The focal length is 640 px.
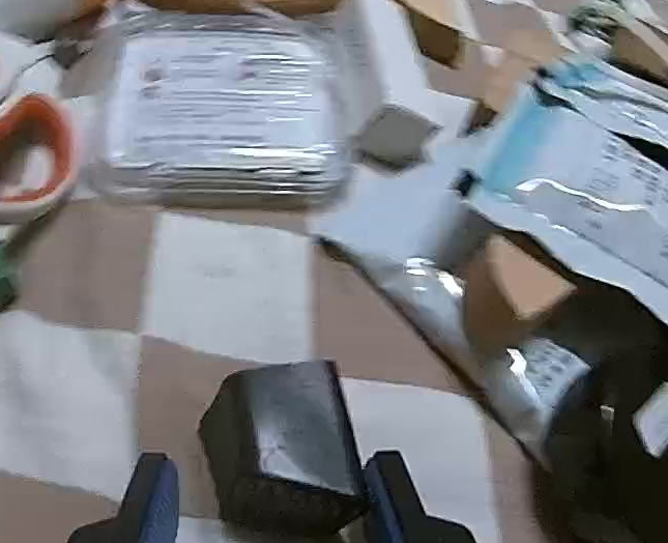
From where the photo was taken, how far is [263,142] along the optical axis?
172mm

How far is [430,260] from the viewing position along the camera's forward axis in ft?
0.514

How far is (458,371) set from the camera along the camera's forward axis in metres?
0.150

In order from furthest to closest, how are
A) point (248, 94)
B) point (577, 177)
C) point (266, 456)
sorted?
point (248, 94) > point (577, 177) > point (266, 456)

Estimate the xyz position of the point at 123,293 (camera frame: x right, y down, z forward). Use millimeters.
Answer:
(-49, 5, 144)

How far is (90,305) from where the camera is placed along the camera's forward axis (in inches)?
5.52

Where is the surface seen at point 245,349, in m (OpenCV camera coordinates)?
(-0.020, 0.018, 0.142)

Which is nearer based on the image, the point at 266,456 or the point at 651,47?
the point at 266,456

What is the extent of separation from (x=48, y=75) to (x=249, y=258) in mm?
83

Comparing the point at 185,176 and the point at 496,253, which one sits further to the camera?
the point at 185,176

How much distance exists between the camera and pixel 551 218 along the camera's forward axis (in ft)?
0.478

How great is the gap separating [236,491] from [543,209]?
9.5cm

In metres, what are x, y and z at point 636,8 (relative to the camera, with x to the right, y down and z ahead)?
(0.157, -0.134, 0.279)

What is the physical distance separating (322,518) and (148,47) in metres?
0.152

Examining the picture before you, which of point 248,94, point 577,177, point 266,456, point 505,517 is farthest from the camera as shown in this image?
point 248,94

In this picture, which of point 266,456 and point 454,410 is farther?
point 454,410

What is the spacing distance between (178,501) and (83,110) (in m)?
0.118

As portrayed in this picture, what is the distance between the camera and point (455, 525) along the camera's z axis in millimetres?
95

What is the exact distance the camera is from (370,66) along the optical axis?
0.601ft

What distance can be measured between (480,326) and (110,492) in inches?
3.45

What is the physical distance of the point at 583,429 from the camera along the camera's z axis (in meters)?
0.124

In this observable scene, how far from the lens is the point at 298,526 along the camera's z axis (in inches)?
4.55

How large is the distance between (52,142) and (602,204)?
147 millimetres
